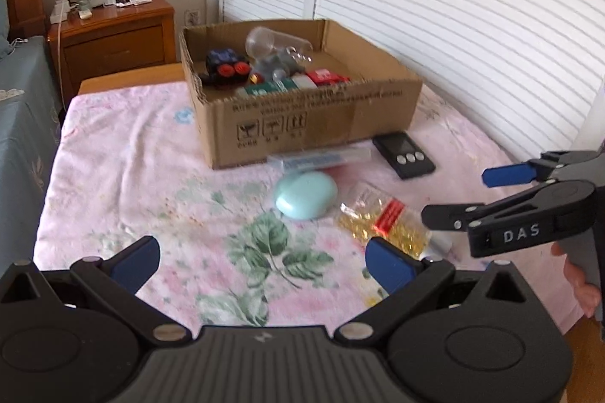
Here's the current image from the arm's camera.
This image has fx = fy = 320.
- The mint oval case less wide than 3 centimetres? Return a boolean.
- false
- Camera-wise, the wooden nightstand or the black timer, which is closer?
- the black timer
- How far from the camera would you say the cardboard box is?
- 30.4 centimetres
